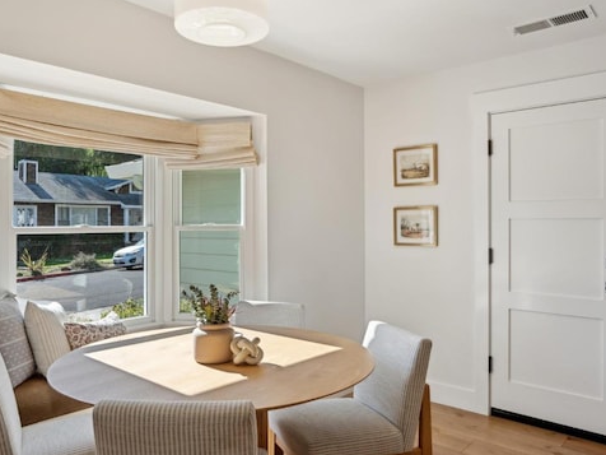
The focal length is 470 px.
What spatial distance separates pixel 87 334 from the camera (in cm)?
239

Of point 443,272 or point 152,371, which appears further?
point 443,272

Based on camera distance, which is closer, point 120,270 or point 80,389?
point 80,389

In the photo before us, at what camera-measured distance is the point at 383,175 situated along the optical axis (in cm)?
387

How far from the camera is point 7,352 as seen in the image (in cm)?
207

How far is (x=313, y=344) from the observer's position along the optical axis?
212cm

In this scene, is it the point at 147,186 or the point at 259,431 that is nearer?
the point at 259,431

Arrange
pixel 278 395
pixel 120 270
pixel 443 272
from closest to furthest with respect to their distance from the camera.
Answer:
pixel 278 395, pixel 120 270, pixel 443 272

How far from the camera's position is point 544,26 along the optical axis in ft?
9.19

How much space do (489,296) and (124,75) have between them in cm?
274

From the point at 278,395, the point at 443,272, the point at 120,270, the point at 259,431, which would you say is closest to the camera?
the point at 278,395

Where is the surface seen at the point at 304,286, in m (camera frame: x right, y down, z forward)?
(0.01, 0.42, 3.39)

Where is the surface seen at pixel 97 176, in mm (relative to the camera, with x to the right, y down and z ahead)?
(-1282, -317, 2879)

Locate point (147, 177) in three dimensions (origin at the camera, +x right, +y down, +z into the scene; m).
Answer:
(-1.05, -0.33, 3.12)

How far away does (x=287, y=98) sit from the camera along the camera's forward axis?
3.27m

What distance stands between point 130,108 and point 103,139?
35cm

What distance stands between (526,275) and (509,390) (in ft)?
2.62

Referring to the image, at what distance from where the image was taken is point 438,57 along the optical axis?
331 cm

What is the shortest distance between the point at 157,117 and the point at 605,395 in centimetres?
324

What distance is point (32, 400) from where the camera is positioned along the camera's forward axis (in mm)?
2030

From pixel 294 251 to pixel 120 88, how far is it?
1.55 metres

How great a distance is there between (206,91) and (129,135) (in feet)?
1.74

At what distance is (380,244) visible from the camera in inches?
153
